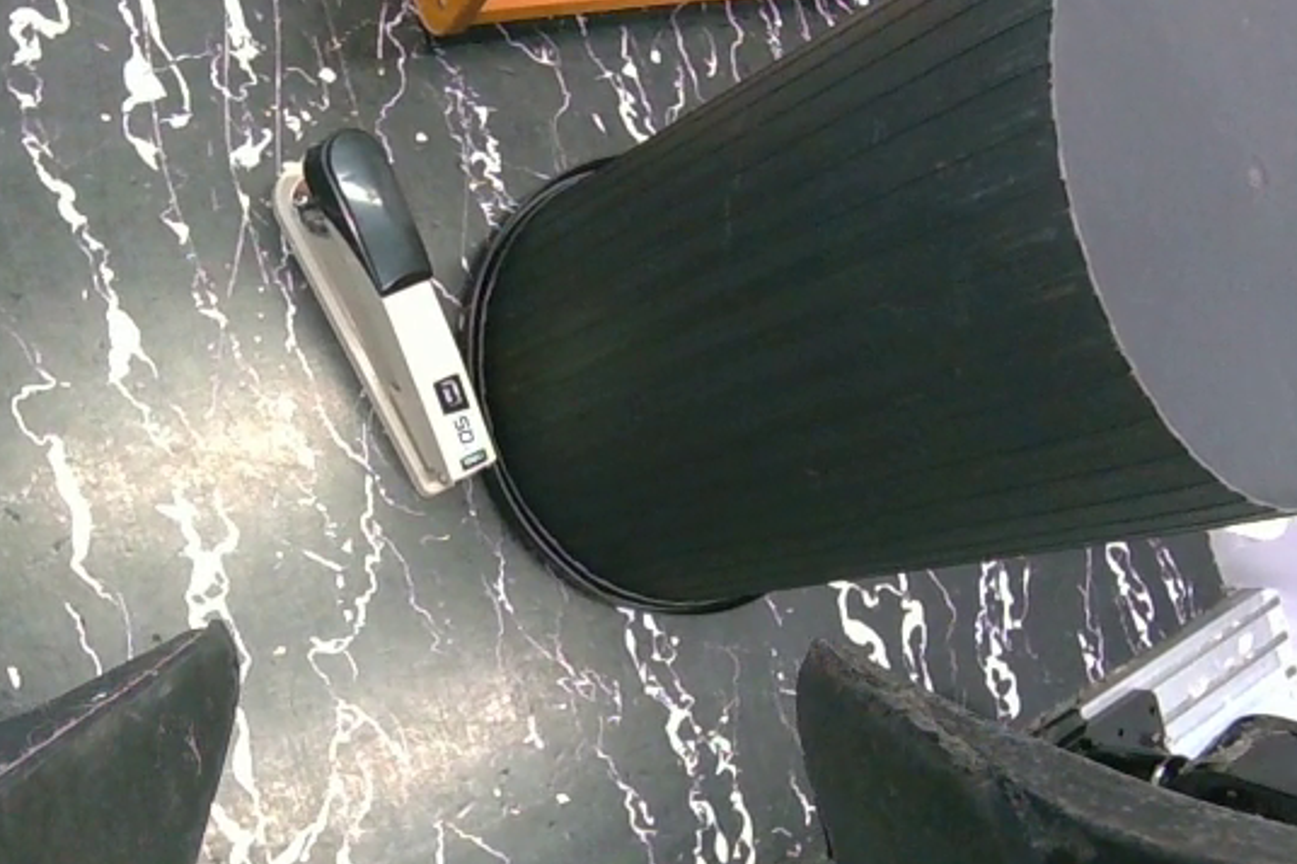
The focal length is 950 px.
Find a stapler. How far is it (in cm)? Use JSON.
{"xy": [349, 226], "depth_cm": 36.4}
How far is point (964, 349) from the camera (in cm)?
24.3
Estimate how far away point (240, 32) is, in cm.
40.4
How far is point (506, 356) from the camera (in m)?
0.411
